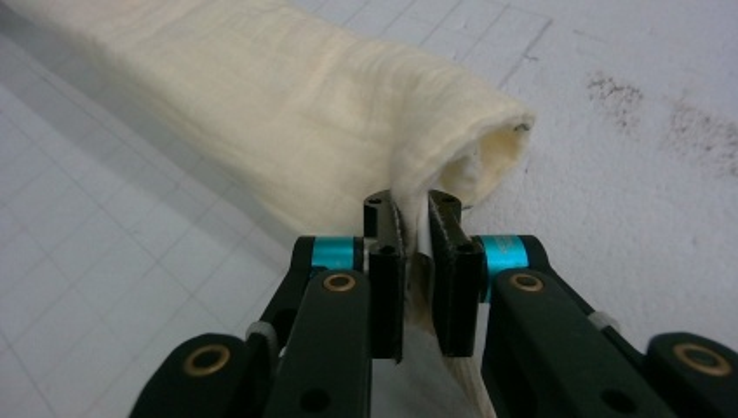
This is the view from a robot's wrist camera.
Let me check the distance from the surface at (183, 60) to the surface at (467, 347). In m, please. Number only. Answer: 0.130
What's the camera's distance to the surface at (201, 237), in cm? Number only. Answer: 12.9
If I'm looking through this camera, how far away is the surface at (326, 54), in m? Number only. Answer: 0.121
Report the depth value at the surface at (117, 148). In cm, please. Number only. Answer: 15.7
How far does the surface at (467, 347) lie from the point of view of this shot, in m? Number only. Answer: 0.077
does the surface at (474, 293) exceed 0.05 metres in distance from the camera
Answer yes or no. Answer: Yes
